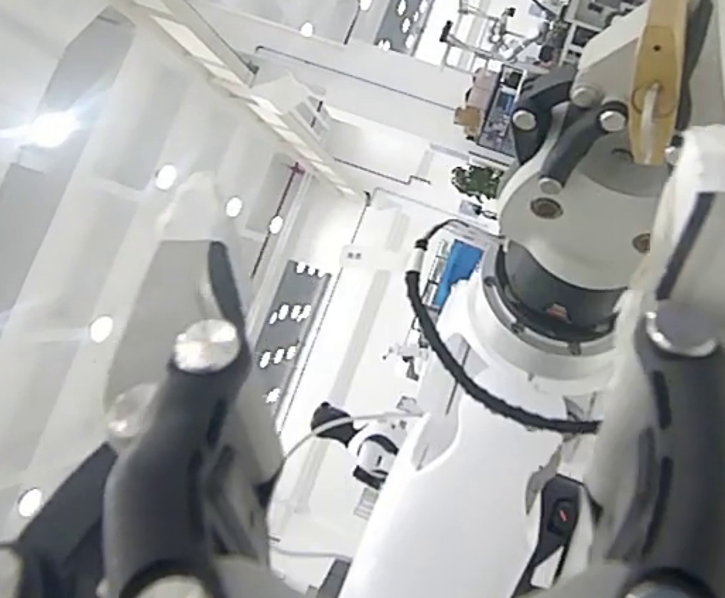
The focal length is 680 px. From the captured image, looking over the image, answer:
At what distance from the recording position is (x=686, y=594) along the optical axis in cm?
7.9

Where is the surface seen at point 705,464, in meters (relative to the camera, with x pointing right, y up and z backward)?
(0.044, -0.021, -0.088)

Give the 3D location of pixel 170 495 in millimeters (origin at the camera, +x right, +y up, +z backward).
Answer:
(-24, -25, -93)

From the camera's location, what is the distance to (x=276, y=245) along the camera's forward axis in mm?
7763

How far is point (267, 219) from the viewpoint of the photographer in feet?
25.257

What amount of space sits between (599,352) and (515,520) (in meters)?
0.095

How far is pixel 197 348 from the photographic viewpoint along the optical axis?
0.367 ft

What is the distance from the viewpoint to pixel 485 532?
0.347 m

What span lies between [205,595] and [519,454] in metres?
0.276

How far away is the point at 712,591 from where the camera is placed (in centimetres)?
8.1

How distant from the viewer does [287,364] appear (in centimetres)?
776.1

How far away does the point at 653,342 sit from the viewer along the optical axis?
99 millimetres

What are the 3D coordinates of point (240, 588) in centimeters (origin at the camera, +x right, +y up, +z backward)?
(-1.4, -3.3, -8.6)

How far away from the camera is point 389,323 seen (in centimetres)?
726.0
